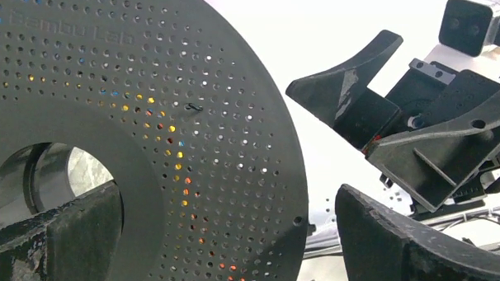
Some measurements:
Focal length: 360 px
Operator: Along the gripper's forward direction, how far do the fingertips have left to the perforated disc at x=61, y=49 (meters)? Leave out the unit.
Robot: 0.028
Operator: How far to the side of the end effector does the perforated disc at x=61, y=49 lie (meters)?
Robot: left 0.062
